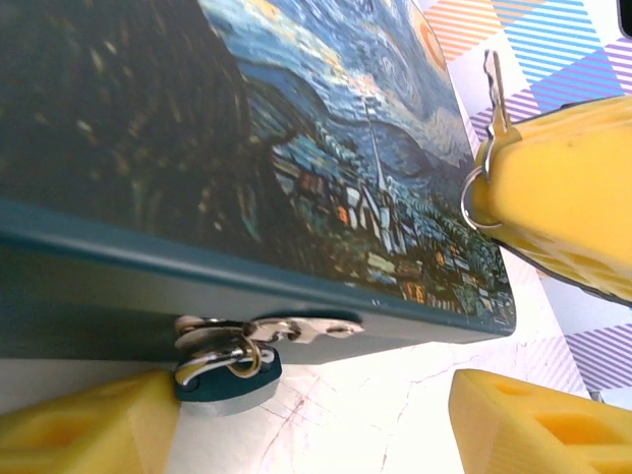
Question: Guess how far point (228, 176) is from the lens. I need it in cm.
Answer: The depth is 5.0 cm.

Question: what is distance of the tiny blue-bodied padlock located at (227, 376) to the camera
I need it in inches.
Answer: Estimated at 3.4 in.

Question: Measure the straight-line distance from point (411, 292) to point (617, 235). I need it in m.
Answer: The distance is about 0.043 m.

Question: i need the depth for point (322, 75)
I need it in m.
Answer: The camera is 0.077 m from point (322, 75).

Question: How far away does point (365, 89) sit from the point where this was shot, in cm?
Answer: I'd estimate 9.0 cm.

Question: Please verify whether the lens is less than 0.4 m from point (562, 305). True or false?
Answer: False.

